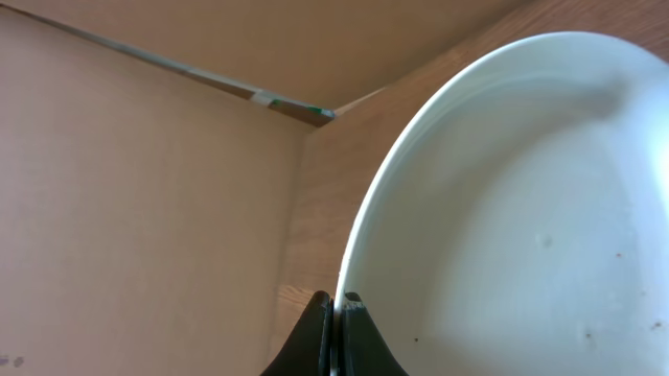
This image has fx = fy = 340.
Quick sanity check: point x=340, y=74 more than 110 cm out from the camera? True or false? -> false
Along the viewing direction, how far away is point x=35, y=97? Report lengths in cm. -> 62.1
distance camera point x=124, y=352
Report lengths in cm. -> 63.6
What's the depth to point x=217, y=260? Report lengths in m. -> 0.739
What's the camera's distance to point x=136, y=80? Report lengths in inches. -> 27.9
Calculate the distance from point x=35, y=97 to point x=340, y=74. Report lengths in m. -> 0.566
